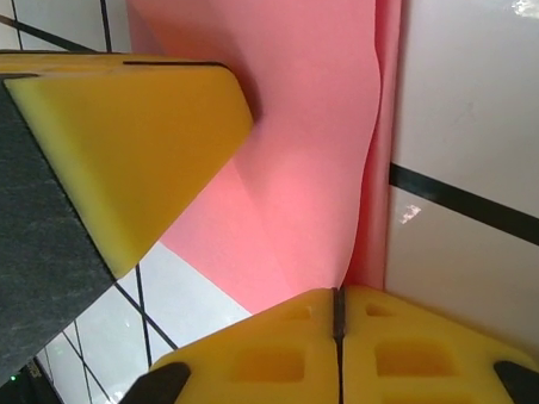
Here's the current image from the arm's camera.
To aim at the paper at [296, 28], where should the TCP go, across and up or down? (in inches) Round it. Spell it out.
Zero inches to the left, two inches up
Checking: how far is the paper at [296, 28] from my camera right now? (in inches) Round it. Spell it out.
Three inches
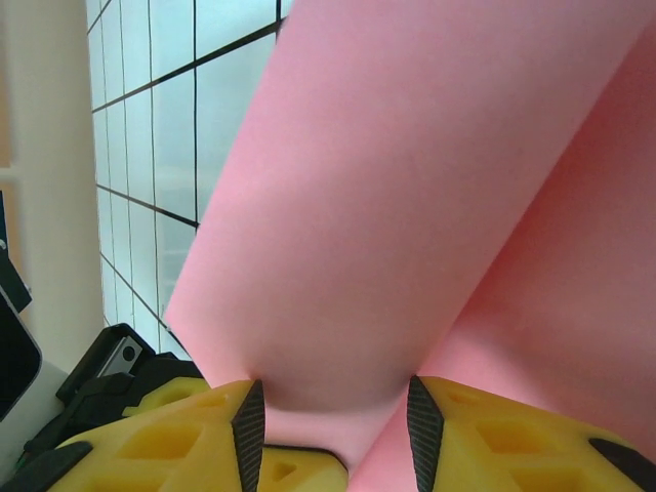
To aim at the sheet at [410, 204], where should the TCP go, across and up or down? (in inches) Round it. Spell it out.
One inch to the right, two inches up
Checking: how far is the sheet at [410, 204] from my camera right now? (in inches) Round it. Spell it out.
Three inches
